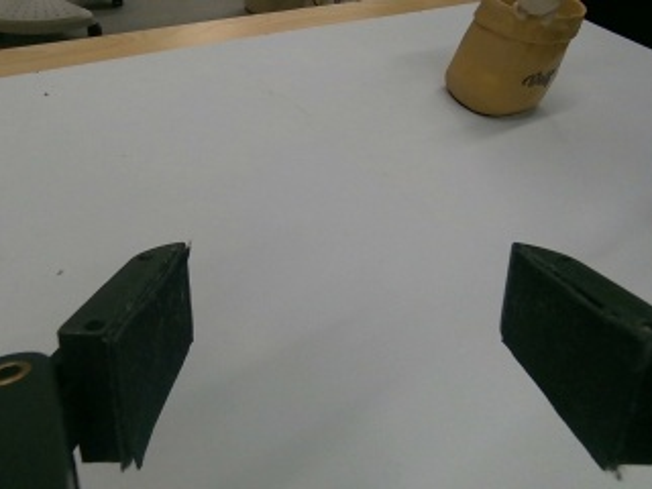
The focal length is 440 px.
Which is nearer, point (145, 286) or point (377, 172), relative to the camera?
point (145, 286)

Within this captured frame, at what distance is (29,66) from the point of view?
0.37 metres

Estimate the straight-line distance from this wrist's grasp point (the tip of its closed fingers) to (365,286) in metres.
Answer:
0.12

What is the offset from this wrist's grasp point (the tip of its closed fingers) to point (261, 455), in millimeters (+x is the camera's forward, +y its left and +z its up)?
(52, 27, -72)

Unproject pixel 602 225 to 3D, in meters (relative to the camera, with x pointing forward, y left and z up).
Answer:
(0.287, -0.173, 0.012)

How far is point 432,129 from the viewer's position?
1.114ft

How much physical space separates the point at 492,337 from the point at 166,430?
0.15 m

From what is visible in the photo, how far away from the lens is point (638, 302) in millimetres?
76

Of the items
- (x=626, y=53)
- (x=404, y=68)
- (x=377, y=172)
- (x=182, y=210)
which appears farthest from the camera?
(x=626, y=53)

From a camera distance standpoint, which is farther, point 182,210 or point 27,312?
point 182,210

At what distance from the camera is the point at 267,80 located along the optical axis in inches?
14.17

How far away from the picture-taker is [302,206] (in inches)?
10.33

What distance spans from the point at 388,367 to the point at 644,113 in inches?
14.31

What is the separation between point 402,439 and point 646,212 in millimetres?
240

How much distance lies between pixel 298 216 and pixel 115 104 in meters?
0.17

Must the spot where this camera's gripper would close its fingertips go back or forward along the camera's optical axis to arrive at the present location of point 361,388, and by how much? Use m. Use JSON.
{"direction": "forward", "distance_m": 0.076}

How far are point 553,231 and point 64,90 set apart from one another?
0.35m

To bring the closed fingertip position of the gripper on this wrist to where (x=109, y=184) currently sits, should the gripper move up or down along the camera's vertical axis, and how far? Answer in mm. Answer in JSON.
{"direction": "up", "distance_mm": 43}

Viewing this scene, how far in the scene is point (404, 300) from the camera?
8.88 inches

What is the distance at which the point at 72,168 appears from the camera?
258 mm

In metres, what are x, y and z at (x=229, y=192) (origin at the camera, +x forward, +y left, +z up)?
(0.262, 0.058, 0.031)

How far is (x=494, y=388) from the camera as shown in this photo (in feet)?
0.65

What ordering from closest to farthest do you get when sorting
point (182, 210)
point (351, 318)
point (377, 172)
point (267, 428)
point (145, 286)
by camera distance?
1. point (145, 286)
2. point (267, 428)
3. point (351, 318)
4. point (182, 210)
5. point (377, 172)

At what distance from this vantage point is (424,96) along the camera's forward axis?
0.37m

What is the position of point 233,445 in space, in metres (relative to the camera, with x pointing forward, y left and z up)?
(0.167, 0.036, -0.077)

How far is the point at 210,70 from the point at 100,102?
0.09 m

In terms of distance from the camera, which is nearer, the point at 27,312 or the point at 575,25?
the point at 27,312
